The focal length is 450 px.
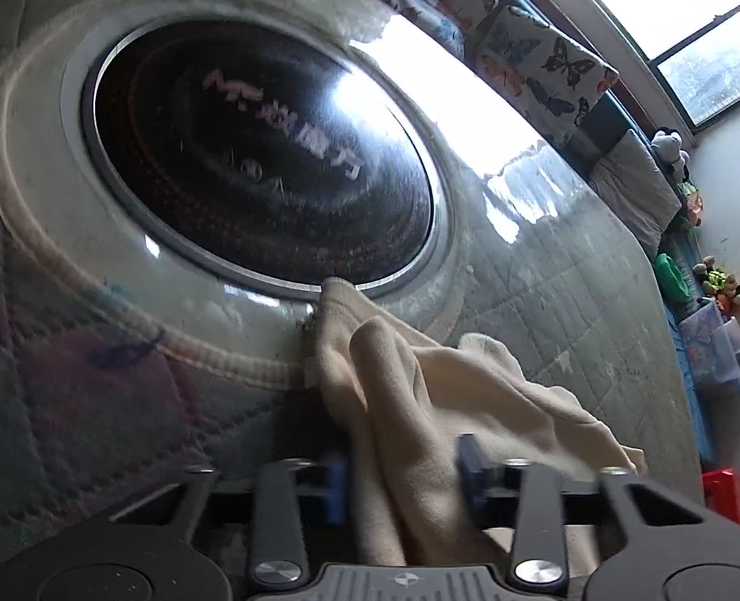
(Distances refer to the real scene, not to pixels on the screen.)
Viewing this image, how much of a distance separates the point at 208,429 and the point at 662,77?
3.295 m

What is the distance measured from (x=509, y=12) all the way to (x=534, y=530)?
2021 millimetres

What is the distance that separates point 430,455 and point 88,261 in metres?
0.141

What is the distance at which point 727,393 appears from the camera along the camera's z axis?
158.4 centimetres

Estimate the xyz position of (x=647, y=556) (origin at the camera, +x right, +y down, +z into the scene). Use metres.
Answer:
(0.045, 0.041, 0.054)

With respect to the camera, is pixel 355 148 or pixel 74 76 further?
pixel 355 148

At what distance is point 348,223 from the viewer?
24.3 centimetres

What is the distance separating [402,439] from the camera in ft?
0.449

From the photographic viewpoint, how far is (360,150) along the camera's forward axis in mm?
284

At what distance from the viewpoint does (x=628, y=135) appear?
187.5 cm

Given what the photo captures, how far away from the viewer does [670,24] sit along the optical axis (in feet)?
6.488

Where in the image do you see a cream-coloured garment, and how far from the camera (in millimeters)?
[406, 388], 148 millimeters

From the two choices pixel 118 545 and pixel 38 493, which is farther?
pixel 38 493

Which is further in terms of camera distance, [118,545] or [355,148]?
[355,148]

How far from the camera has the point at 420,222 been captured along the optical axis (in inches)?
11.24

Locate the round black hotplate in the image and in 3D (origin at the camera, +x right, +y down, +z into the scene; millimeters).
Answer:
(262, 153), at (-59, -80, 229)

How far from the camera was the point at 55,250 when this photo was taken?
0.445 ft

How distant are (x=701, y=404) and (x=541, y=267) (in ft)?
6.255

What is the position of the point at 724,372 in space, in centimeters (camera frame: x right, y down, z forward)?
(159.2, 29.7, 153.5)
